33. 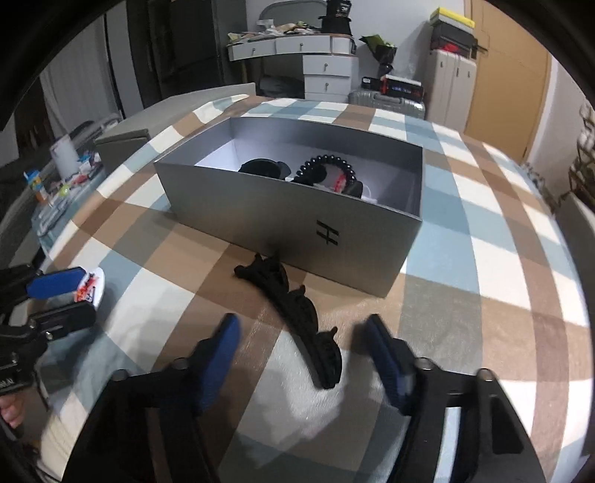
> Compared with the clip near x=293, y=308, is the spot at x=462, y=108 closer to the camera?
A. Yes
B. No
B
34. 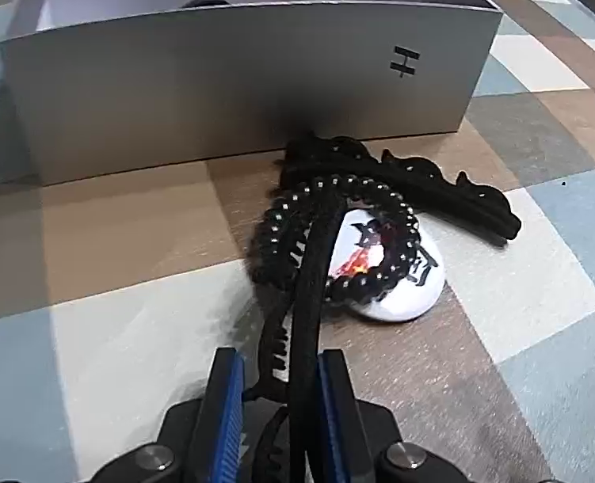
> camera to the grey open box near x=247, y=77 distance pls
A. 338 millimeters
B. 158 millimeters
B
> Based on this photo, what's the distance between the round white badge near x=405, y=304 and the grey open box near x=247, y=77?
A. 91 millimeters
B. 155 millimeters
A
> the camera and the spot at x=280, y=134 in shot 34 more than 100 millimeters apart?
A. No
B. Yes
B
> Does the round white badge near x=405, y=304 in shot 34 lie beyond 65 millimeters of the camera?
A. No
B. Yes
B
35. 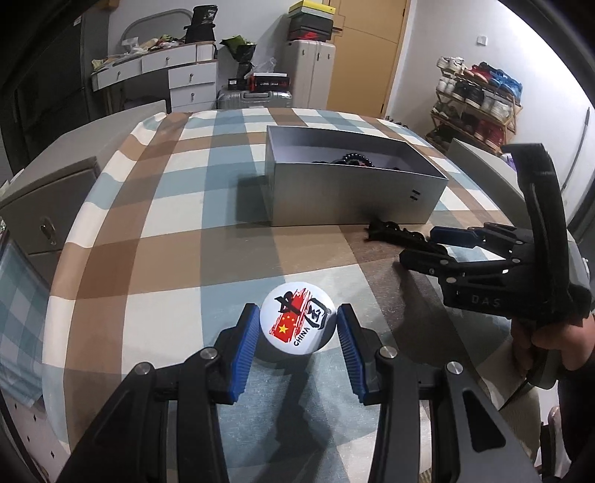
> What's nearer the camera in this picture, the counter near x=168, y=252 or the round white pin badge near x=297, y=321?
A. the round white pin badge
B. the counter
A
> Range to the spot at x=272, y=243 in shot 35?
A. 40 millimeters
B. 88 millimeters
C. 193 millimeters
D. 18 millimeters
C
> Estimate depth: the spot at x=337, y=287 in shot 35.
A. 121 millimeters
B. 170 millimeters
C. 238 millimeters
B
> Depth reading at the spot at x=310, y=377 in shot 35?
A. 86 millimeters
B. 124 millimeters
B
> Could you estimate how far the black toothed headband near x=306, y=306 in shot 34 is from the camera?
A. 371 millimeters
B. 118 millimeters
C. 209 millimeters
B
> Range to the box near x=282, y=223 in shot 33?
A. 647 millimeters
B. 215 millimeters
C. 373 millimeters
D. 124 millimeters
D
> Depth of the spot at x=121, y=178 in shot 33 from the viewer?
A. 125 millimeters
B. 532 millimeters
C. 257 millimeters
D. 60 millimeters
C
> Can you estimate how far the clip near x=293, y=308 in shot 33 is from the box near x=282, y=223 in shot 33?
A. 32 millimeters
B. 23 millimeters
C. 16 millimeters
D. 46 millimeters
D
